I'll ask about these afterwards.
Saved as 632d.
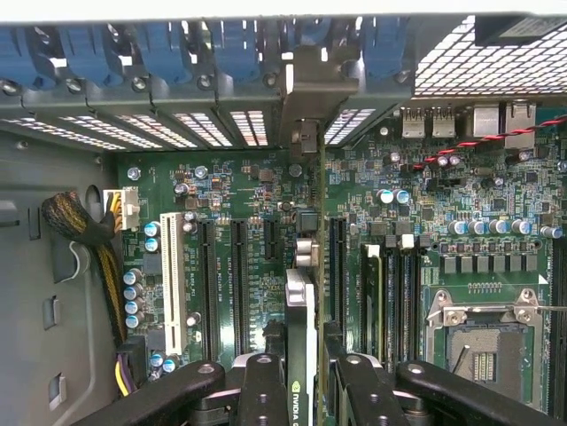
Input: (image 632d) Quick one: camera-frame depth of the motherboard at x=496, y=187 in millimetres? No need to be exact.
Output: 221 millimetres
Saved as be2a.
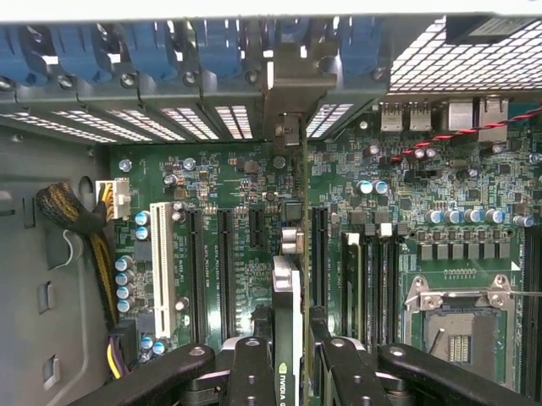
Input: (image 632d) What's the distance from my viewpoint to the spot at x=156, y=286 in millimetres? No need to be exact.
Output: 220 millimetres
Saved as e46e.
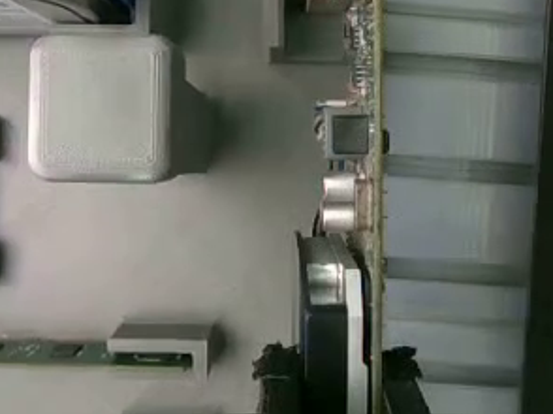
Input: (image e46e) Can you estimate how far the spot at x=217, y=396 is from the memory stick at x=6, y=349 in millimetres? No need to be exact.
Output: 80 millimetres
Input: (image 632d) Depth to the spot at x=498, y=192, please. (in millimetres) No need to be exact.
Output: 220 millimetres
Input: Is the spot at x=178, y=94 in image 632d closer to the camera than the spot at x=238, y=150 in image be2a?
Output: yes
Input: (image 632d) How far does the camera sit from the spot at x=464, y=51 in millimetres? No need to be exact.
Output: 125 millimetres
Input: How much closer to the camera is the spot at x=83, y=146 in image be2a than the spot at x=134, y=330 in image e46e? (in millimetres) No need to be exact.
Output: 83 millimetres
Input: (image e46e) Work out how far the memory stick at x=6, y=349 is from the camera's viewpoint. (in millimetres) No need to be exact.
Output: 280 millimetres
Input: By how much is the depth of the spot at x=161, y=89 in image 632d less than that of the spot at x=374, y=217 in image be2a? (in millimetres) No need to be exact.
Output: 110 millimetres
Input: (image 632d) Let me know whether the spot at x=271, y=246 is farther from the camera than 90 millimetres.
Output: yes
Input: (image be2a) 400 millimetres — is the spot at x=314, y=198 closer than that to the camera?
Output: yes
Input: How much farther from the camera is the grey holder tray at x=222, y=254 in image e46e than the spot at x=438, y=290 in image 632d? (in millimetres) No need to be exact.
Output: 64 millimetres
